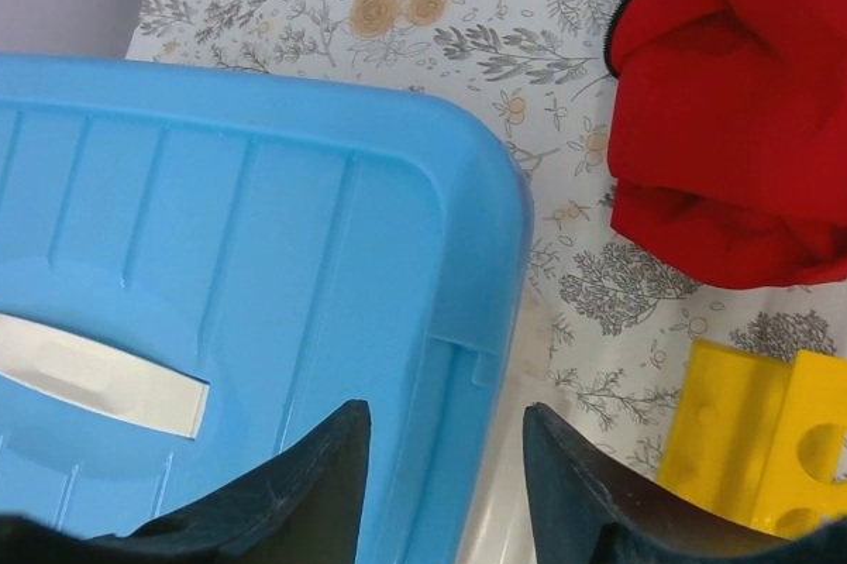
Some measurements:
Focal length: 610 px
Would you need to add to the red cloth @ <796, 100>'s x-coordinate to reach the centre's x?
no
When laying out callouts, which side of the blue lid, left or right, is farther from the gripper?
left
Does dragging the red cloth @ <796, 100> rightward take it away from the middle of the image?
yes
